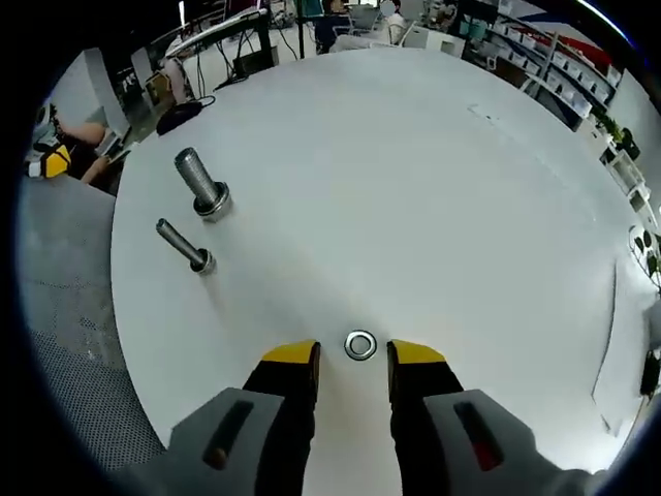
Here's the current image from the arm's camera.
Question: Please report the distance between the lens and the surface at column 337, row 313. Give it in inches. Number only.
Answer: 5.3

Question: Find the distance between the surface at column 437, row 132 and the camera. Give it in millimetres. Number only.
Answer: 228

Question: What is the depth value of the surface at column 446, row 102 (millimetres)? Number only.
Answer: 280

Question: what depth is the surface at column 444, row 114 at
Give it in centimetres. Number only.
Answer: 25.6

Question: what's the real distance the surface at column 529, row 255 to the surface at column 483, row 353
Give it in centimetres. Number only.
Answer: 10.6

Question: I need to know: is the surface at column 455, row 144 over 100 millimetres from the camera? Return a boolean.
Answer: true

